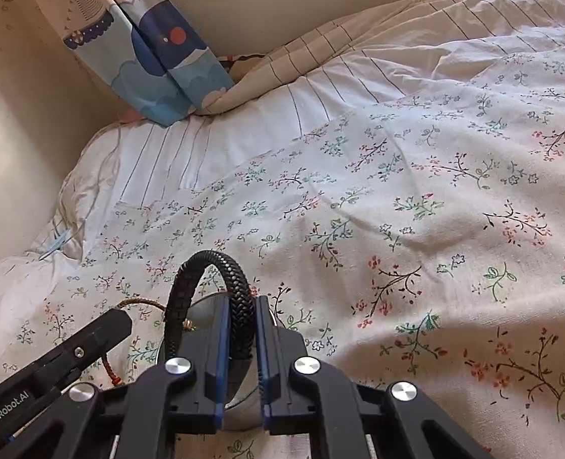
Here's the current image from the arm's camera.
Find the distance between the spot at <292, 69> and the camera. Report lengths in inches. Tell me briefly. Roughly 28.3 inches.
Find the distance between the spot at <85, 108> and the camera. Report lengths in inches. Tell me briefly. Roughly 38.0 inches.
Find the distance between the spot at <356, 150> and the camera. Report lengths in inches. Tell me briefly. Roughly 14.9 inches.
